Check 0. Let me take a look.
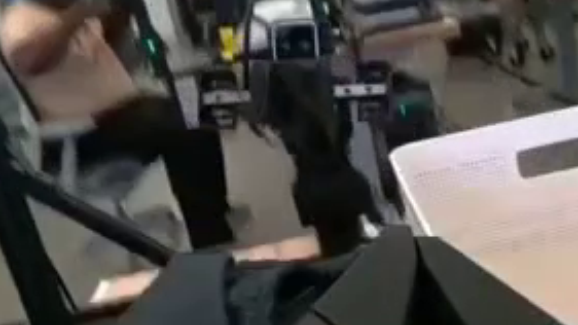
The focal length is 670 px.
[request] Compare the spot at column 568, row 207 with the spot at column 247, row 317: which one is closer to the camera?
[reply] The spot at column 247, row 317.
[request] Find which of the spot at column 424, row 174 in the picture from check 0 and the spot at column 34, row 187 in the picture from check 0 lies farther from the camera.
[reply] The spot at column 34, row 187 in the picture from check 0.
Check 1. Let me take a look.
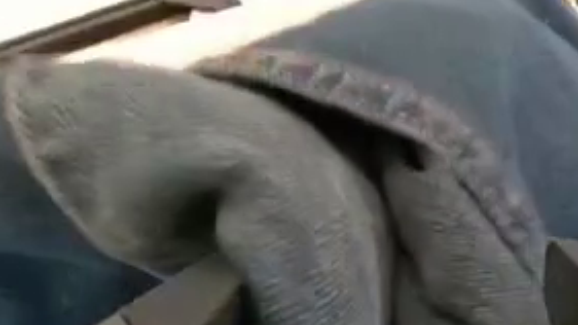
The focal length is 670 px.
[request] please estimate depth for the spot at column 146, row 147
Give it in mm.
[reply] Approximately 104 mm.
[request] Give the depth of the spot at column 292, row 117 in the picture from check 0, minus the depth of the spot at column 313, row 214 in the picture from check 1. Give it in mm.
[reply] 533 mm.
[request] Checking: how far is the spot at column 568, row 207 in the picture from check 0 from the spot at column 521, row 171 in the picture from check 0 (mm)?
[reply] Approximately 51 mm.
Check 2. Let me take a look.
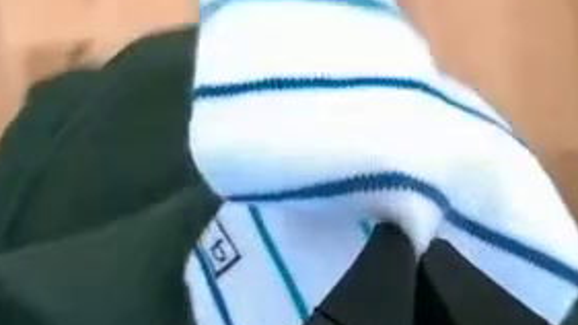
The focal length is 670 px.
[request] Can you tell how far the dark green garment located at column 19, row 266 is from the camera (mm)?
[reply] Approximately 251 mm.
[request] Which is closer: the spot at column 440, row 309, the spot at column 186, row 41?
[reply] The spot at column 440, row 309.
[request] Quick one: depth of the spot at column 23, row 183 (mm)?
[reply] Approximately 279 mm.
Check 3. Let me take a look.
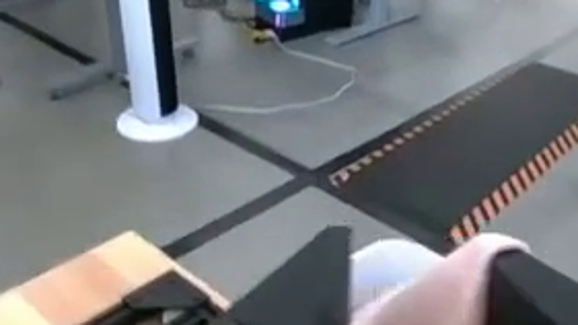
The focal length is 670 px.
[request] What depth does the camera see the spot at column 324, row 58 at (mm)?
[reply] Approximately 2793 mm.
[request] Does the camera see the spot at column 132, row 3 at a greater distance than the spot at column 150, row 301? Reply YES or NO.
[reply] YES.
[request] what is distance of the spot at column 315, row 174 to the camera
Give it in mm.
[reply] Approximately 2048 mm.
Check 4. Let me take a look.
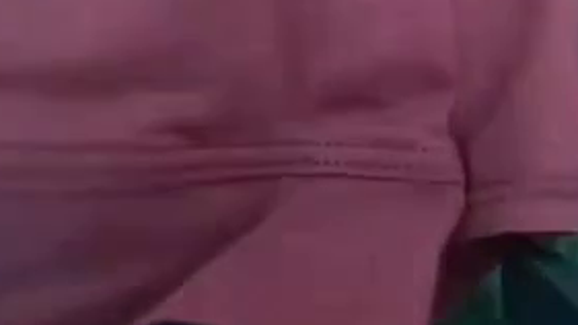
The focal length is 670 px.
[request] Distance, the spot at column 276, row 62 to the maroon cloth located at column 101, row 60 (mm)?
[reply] Approximately 24 mm.
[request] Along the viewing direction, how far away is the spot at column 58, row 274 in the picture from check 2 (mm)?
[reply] Approximately 249 mm.
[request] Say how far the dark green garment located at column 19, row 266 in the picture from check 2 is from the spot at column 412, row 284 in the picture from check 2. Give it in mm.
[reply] Approximately 203 mm.
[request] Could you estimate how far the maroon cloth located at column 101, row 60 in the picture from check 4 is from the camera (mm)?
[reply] Approximately 94 mm.
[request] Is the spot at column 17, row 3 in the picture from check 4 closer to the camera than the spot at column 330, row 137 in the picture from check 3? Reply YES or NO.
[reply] YES.
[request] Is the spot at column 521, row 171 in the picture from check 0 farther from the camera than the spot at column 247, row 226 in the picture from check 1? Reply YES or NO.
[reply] YES.
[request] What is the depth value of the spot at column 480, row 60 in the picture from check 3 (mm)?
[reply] Approximately 2732 mm.
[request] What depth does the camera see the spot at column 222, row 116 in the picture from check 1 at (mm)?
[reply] Approximately 107 mm.
